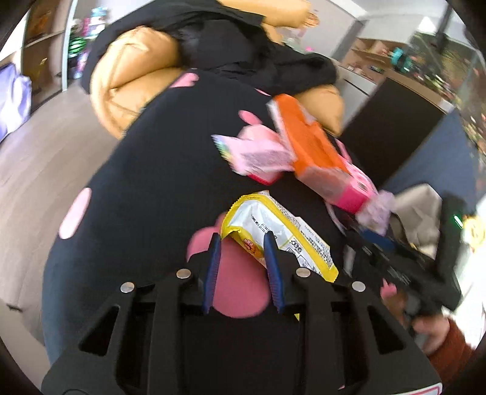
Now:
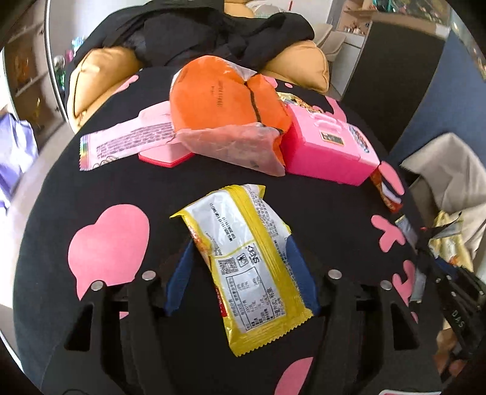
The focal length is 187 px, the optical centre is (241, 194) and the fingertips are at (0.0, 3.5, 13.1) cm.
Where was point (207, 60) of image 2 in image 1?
[287, 99]
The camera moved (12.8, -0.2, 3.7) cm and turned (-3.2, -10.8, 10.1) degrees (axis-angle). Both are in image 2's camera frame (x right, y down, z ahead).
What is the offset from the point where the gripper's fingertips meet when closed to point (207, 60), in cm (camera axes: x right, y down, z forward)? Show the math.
Same point in image 1: (287, 99)
Lens distortion: too large to triangulate
Estimated depth ≈ 17.5 cm
Right of the camera ≈ -4.0 cm
Down from the camera ≈ -15.6 cm
From the fingertips = (right, down, depth) − fingertips = (-4.0, -15.6, 17.5) − (0.0, 3.5, 13.1) = (-4.0, -19.1, 4.4) cm
Between the fingers? no
